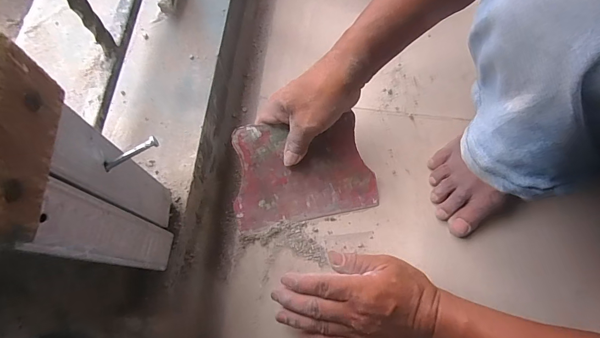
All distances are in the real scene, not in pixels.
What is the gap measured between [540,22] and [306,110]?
22.2cm

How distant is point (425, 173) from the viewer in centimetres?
45.5

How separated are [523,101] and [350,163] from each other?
258 millimetres

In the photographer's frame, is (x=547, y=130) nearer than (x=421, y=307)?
Yes

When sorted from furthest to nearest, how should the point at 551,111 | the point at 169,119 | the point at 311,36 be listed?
the point at 311,36
the point at 169,119
the point at 551,111

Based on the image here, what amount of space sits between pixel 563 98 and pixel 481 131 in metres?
0.054

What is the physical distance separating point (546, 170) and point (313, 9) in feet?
1.422

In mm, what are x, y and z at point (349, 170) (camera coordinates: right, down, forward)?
(60, 2, 422)

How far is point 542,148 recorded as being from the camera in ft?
0.577

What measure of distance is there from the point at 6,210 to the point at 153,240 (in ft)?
0.559

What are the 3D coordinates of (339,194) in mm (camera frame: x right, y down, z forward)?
(49, 31, 428)

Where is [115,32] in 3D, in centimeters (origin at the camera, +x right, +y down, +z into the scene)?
(-17.7, -13.1, 33.7)

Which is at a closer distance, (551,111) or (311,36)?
(551,111)

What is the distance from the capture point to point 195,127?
0.376 meters

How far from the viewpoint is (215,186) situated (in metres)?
0.452

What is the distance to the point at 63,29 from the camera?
409 mm

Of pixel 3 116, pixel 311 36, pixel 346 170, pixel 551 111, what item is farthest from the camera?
pixel 311 36

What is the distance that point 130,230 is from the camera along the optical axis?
0.811 feet

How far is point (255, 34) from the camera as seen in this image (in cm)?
53.0

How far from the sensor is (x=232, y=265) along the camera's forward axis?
16.28 inches

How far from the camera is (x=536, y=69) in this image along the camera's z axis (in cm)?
15.6

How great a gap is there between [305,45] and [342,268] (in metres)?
0.323

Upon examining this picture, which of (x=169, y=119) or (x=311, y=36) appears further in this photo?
(x=311, y=36)
